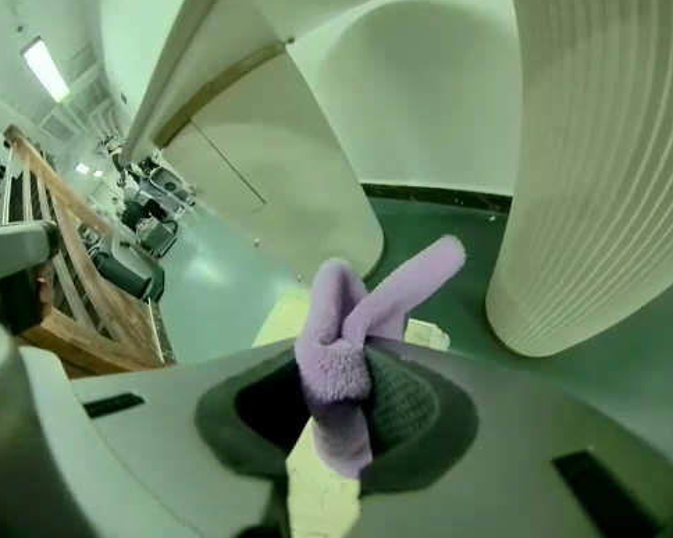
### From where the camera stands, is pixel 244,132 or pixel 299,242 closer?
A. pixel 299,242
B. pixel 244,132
B

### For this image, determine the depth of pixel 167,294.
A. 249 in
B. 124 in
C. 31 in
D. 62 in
D

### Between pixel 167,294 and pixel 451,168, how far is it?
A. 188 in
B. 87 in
B

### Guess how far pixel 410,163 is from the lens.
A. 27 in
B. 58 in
A

